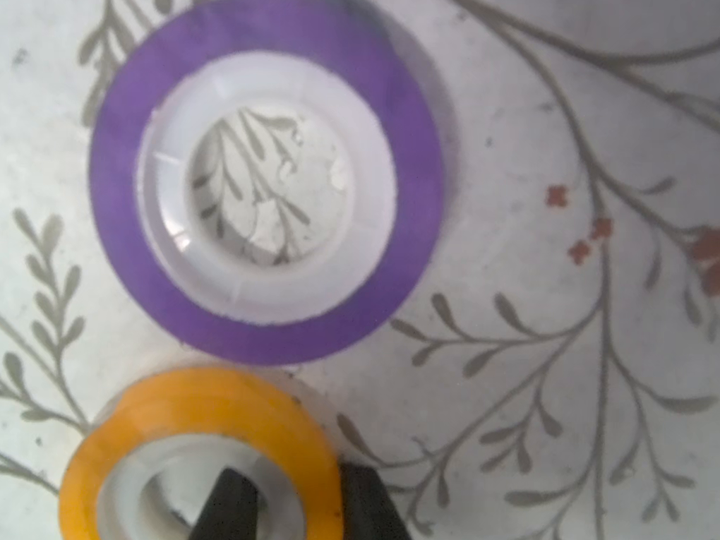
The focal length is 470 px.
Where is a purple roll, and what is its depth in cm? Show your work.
Location: (277, 22)
Endpoints: (92, 208), (439, 150)
Apparent size = √((439 − 92)² + (208 − 150)²) = 352 px
Real size ≈ 5.6 cm
Depth = focal length × real size ÷ apparent size = 470 × 5.6 ÷ 352 = 7.5 cm
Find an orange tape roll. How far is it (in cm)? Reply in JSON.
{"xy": [192, 422], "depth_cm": 8.6}
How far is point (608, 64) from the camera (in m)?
0.075
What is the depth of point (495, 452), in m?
0.096
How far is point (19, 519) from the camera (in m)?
0.103
